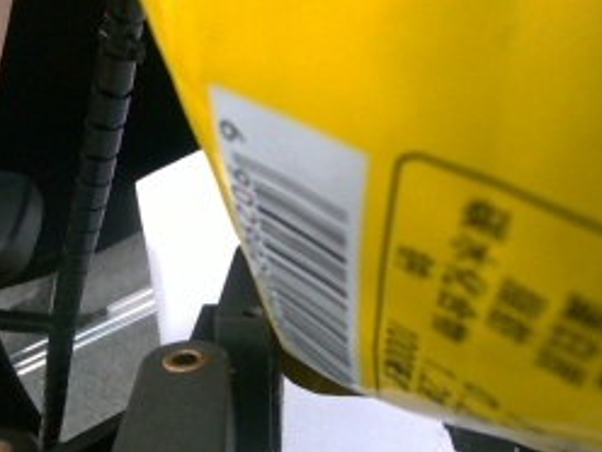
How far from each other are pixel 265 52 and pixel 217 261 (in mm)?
259

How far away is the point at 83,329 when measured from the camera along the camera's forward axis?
1222mm

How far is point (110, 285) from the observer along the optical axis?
129.7 cm

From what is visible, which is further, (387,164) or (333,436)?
(333,436)

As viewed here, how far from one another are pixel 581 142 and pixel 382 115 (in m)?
0.02

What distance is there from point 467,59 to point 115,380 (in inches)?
46.37

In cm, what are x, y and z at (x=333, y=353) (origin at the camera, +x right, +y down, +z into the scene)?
(0.4, 1.7, 7.0)

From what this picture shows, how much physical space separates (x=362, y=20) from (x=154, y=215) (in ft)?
1.08

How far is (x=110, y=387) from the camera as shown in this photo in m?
1.09

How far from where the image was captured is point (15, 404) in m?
0.32

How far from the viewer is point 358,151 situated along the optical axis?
0.05m

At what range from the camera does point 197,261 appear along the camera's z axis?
0.31 metres

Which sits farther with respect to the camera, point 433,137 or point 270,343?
point 270,343

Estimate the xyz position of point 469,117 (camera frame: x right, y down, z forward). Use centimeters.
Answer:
(1.3, -0.8, 3.9)

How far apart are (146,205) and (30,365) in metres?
1.03

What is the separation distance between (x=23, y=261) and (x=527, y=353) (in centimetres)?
26.1

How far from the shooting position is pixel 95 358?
1.15 meters

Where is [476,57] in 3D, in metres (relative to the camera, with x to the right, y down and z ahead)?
(0.014, -0.013, 0.041)

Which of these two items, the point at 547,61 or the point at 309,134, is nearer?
the point at 547,61

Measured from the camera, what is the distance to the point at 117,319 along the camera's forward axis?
1.21 m

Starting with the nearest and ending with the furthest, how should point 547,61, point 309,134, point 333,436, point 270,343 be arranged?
point 547,61 < point 309,134 < point 270,343 < point 333,436

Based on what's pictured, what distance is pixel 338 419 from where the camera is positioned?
0.702 feet

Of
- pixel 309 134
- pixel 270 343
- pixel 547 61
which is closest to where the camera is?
pixel 547 61
